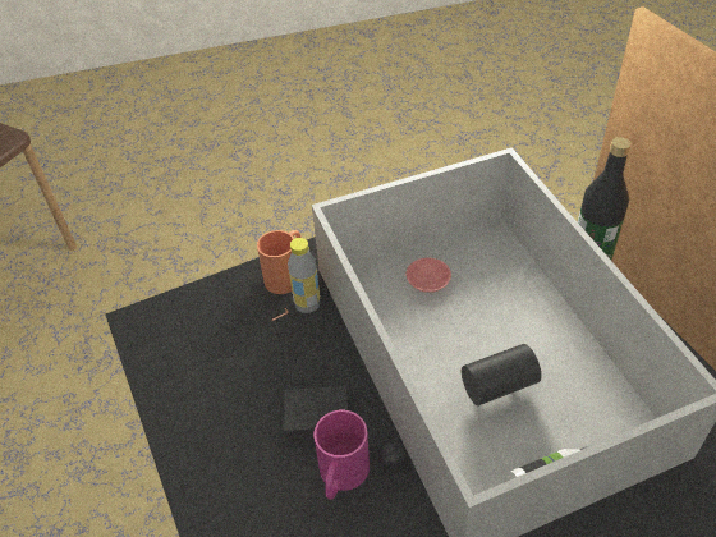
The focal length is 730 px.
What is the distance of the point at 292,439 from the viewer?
1.164 meters

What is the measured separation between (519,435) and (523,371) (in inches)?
4.05

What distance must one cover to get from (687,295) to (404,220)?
0.727m

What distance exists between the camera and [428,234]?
56.63 inches

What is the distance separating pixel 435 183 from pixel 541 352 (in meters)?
0.359

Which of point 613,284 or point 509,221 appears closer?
point 613,284

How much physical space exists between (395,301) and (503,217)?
0.306 metres

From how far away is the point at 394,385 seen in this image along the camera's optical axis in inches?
42.92

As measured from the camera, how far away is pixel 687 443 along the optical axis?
1.050 meters

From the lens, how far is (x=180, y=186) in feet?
8.870

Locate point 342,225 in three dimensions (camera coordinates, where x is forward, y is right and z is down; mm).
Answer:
(1332, -28, -78)

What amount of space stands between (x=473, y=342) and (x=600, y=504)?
0.337 m

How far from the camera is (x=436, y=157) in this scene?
9.041 ft

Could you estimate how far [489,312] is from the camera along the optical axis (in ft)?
4.325

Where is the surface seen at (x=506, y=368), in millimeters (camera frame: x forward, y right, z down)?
(1132, 231, 156)

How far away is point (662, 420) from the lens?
0.967m

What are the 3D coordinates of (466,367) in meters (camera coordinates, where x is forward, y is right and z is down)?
(1.146, 0.170, 0.155)

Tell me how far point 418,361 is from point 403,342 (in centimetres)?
4.8

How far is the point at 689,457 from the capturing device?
1.099 meters
